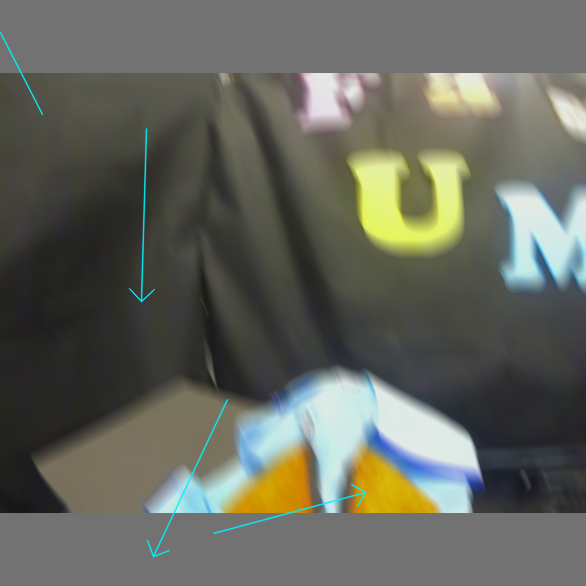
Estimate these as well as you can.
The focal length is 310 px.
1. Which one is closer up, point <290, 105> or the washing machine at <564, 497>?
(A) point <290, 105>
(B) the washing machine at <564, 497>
B
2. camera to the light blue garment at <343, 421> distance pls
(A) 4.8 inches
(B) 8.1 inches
A
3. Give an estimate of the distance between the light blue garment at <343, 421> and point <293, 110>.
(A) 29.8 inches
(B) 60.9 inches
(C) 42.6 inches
C
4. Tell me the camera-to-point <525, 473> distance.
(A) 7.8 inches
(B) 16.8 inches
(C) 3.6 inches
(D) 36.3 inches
A
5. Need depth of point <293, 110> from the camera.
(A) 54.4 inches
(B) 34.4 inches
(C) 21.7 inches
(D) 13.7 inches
B
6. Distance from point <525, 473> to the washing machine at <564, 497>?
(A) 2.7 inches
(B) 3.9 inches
B
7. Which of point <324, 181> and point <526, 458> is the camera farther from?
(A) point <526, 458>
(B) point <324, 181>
B
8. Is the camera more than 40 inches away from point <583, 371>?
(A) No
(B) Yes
A
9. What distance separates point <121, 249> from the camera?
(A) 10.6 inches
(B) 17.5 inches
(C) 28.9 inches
C
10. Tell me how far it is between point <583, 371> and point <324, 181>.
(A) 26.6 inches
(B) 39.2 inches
B
